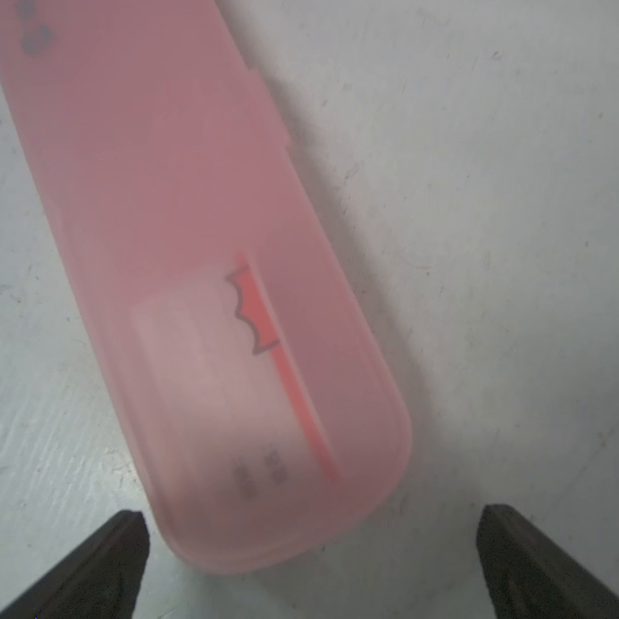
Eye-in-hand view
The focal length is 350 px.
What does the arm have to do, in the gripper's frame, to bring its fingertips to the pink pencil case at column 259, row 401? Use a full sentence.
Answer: To land the fingertips on the pink pencil case at column 259, row 401, translate the gripper 1.1 centimetres left, 1.7 centimetres up and 2.4 centimetres forward.
